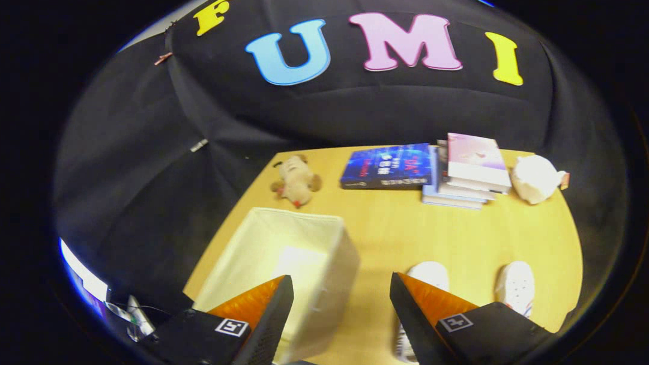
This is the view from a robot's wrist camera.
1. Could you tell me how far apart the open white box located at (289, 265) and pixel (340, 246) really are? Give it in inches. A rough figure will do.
About 9in.
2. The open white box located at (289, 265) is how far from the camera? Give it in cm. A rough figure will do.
The depth is 42cm.
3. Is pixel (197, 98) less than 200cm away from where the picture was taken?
yes
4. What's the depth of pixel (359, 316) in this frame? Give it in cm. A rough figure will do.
Around 28cm.
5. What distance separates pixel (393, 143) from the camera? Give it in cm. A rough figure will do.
Depth: 80cm.
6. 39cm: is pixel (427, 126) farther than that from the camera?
yes
